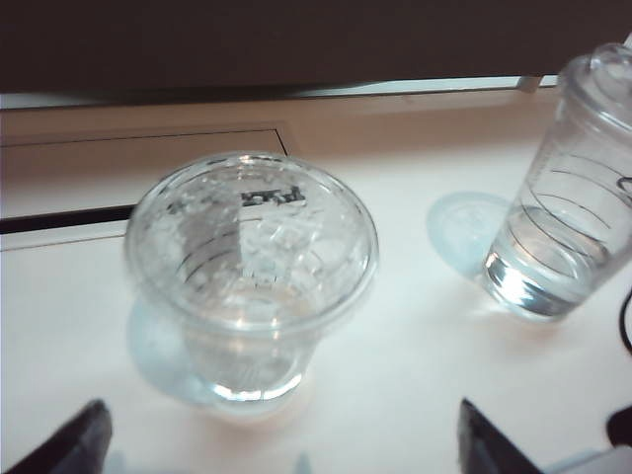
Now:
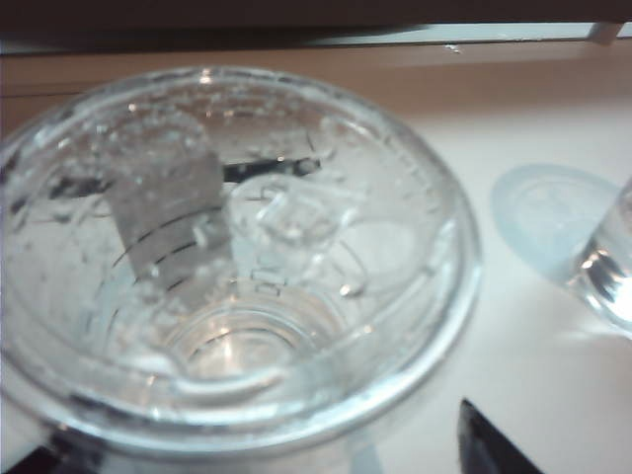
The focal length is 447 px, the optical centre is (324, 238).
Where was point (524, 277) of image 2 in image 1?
[446, 274]
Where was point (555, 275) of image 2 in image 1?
[468, 272]
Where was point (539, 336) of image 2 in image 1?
[451, 312]
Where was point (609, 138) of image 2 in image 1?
[522, 171]
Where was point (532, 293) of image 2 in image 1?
[450, 284]
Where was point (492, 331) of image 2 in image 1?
[419, 309]
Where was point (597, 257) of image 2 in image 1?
[494, 258]
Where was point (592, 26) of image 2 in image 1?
[518, 78]
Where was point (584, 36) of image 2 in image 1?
[514, 85]
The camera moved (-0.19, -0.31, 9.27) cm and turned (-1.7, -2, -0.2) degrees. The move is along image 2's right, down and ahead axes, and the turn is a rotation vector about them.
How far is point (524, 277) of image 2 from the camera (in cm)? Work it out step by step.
Same point in image 1: (446, 274)
Lens distortion: small
Without the rotation = (446, 274) rotated by (1.7, 2, 0.2) degrees = (463, 261)
Shift in x = 463 - 524 = -61 px
Pixels from centre = 463 - 324 = 139 px
Depth = (focal length × move right - pixels from centre × move ahead) / shift = (447 × (-0.19) - 139 × 9.27) / (-61) = (-84.93 - 1288.53) / (-61) = -1373.46 / (-61) = 22.5 cm
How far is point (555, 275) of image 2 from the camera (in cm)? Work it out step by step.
Same point in image 1: (468, 272)
Lens distortion: small
Without the rotation = (468, 272) rotated by (1.7, 2, 0.2) degrees = (485, 260)
Shift in x = 485 - 555 = -70 px
Pixels from centre = 485 - 324 = 161 px
Depth = (focal length × move right - pixels from centre × move ahead) / shift = (447 × (-0.19) - 161 × 9.27) / (-70) = (-84.93 - 1492.47) / (-70) = -1577.4 / (-70) = 22.5 cm
